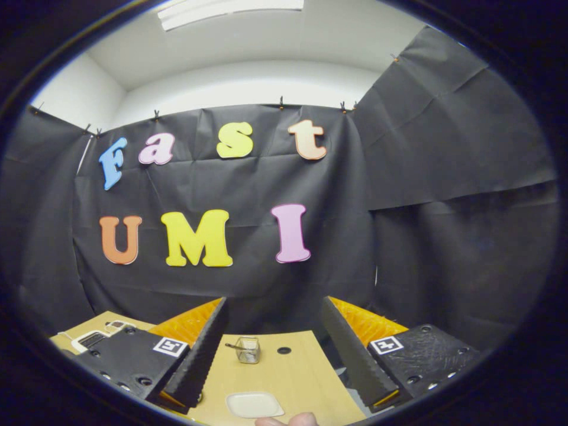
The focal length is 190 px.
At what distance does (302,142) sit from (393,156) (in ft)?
1.568

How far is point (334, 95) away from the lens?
3.385 feet

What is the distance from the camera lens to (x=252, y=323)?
817 millimetres

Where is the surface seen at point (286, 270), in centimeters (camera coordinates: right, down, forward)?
(1.1, 31.7, 87.8)

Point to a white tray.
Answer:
(254, 404)

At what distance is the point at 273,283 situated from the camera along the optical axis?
86.2cm

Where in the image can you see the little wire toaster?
(247, 349)

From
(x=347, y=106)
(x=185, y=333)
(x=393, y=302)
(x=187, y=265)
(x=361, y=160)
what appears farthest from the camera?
(x=347, y=106)

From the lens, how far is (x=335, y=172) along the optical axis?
0.943m

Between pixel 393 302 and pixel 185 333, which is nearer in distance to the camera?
pixel 185 333

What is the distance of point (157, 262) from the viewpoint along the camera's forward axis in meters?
0.795

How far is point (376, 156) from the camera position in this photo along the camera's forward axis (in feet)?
2.779

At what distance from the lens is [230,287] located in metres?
0.832

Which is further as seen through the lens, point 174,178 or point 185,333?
point 174,178

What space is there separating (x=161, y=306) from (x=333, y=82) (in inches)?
79.22

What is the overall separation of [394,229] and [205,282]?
94.0 cm

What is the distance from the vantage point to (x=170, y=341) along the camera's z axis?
6.1cm

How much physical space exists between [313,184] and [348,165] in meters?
0.243

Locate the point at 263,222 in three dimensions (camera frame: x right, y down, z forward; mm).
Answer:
(-96, 49, 896)

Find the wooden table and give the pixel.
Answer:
(301, 373)
